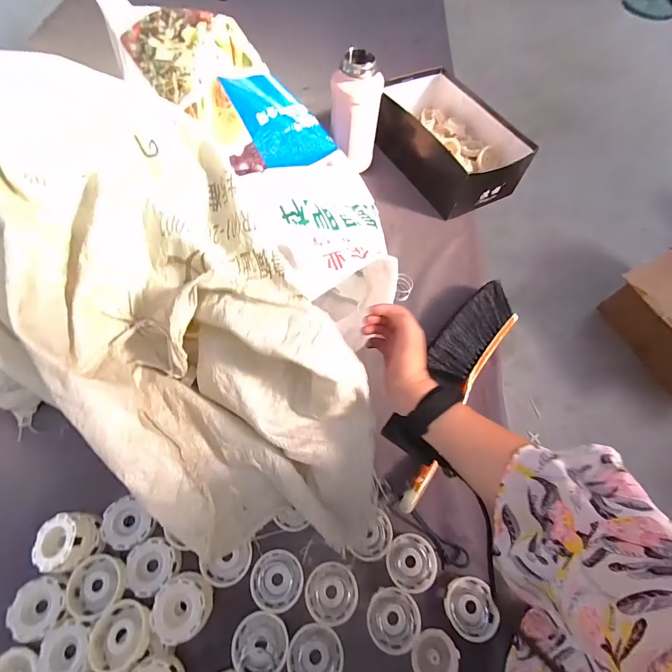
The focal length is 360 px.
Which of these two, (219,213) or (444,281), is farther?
(444,281)

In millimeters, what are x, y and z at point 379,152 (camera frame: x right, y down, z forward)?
(93, -392, 765)

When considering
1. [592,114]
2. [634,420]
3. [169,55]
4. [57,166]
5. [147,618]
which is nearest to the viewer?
[147,618]

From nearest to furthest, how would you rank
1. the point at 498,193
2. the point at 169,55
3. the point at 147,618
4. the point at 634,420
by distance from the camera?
the point at 147,618 < the point at 169,55 < the point at 498,193 < the point at 634,420

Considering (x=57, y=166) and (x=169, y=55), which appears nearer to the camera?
(x=57, y=166)

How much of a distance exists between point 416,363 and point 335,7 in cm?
117.3

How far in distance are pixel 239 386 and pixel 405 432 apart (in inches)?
8.26

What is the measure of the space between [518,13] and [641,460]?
189.0 cm

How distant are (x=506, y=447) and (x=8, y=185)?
0.564 metres

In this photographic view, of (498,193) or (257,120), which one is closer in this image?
(257,120)

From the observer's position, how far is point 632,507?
261 millimetres

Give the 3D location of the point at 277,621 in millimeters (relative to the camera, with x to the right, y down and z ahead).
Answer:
(-70, 338, 422)

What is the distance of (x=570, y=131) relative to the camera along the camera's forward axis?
1.499m

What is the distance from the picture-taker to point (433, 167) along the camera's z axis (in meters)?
0.741

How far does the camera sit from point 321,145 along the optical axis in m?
0.640

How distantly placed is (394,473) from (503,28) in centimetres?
210.5

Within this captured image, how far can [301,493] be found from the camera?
1.456 ft

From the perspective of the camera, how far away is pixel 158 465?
1.205 feet

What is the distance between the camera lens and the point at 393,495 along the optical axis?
0.471 m

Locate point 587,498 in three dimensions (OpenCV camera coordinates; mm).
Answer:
(196, 127, 279)

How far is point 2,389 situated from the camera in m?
0.484

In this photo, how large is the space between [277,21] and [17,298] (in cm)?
117.2

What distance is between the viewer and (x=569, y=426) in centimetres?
111.4
